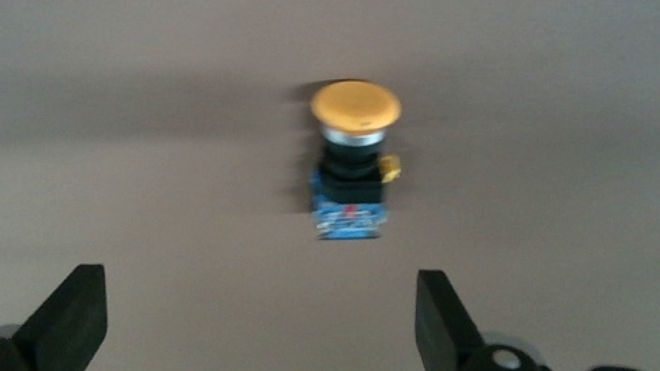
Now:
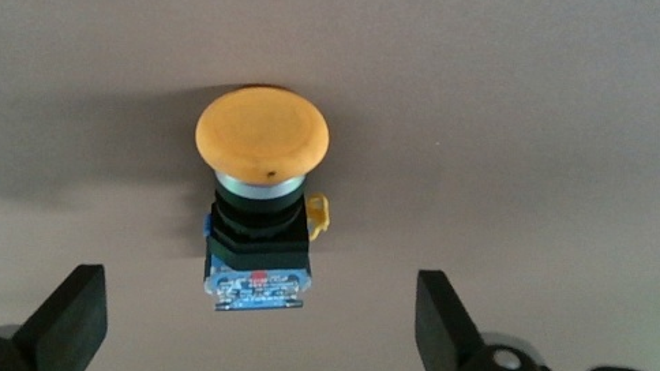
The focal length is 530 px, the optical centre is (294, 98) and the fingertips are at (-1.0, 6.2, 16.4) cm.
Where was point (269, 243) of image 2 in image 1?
[357, 182]
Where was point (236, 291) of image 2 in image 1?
[333, 222]
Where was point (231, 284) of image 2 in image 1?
[330, 216]
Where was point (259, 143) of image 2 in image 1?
[355, 108]
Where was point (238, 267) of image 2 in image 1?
[336, 201]
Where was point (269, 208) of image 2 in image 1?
[359, 153]
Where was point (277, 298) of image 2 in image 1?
[361, 229]
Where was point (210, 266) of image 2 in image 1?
[317, 201]
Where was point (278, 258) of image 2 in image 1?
[363, 194]
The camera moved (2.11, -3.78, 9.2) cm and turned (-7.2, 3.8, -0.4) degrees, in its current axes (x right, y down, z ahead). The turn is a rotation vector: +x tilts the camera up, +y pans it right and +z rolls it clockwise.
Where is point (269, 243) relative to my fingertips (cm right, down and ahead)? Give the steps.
Match in image 1: (357, 182)
Lens distortion: small
With the camera's turn undone = (357, 182) rotated by (7.2, -3.8, 0.4) degrees = (321, 115)
Disparity in y = 115 − 243 = -128 px
Pixels from centre = 115 − 98 = 17 px
Depth = (focal length × move down − pixels from centre × move ahead) ÷ disparity = (530 × (-3.78) − 17 × 9.2) ÷ (-128) = (-2003.4 − 156.4) ÷ (-128) = -2159.8 ÷ (-128) = 16.9 cm
Right of the camera = (x − centre x) × depth ÷ focal length = (269 − 294) × 16.9 ÷ 530 = -0.8 cm
Down from the camera = (y − centre y) × depth ÷ focal length = (243 − 98) × 16.9 ÷ 530 = 4.6 cm
From the fingertips = (right, down, depth) − fingertips = (-0.8, 4.6, 16.9) − (-1.0, 6.2, 16.4) = (0.2, -1.6, 0.5) cm
Between the fingers? maybe
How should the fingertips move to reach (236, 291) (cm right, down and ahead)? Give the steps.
Match in image 1: (333, 222)
Lens distortion: small
With the camera's turn undone = (333, 222) rotated by (7.2, -3.8, 0.4) degrees = (297, 153)
Disparity in y = 153 − 291 = -138 px
Pixels from centre = 153 − 98 = 55 px
Depth = (focal length × move down − pixels from centre × move ahead) ÷ disparity = (530 × (-3.78) − 55 × 9.2) ÷ (-138) = (-2003.4 − 506) ÷ (-138) = -2509.4 ÷ (-138) = 18.2 cm
Right of the camera = (x − centre x) × depth ÷ focal length = (236 − 294) × 18.2 ÷ 530 = -2.0 cm
Down from the camera = (y − centre y) × depth ÷ focal length = (291 − 98) × 18.2 ÷ 530 = 6.6 cm
From the fingertips = (right, down, depth) − fingertips = (-2.0, 6.6, 18.2) − (-1.0, 6.2, 16.4) = (-1.0, 0.4, 1.8) cm
Between the fingers? no
